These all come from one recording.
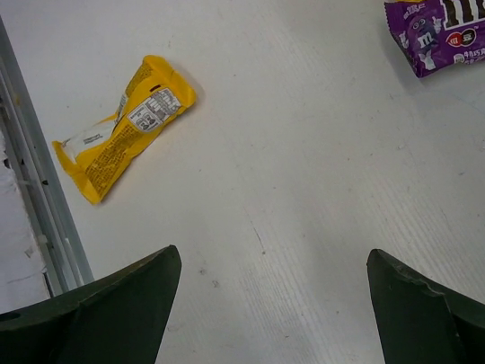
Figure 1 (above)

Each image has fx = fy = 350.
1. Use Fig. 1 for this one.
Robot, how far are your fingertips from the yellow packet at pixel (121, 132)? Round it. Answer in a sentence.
The Euclidean distance from the gripper fingertips to the yellow packet at pixel (121, 132) is 8 inches.
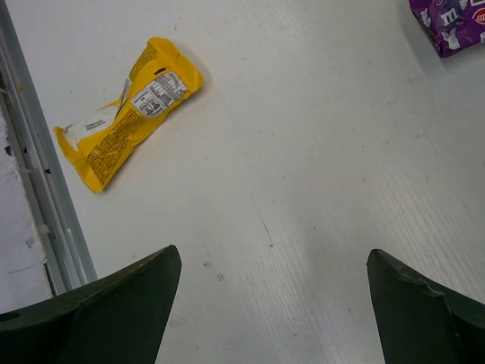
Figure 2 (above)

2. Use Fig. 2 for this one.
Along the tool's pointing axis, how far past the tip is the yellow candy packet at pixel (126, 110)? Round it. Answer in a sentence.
The along-axis distance from the fingertips to the yellow candy packet at pixel (126, 110) works out to 6 inches.
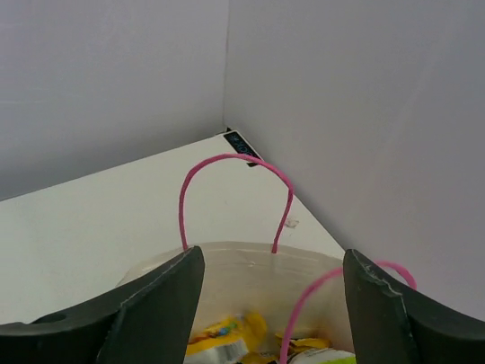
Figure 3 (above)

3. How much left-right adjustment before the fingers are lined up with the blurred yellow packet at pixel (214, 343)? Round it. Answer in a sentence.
The sideways correction needed to align the end effector with the blurred yellow packet at pixel (214, 343) is 2 inches to the left.
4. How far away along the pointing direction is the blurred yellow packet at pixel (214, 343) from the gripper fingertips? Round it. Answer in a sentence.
Looking down the gripper's axis, the fingertips are behind the blurred yellow packet at pixel (214, 343) by 1 inch.
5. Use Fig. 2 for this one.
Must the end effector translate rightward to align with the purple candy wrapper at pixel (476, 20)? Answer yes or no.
Yes
